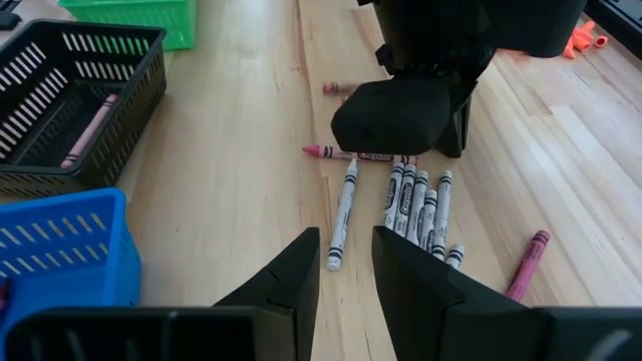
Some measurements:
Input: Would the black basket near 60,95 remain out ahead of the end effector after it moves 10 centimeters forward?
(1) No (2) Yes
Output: 2
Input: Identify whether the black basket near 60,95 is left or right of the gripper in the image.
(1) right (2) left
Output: 2
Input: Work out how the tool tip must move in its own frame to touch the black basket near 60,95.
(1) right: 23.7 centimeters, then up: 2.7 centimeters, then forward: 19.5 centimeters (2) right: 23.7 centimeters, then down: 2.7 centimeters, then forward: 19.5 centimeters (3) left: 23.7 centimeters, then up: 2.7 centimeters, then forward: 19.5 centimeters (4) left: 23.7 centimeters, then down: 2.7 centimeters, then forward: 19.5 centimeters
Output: 3
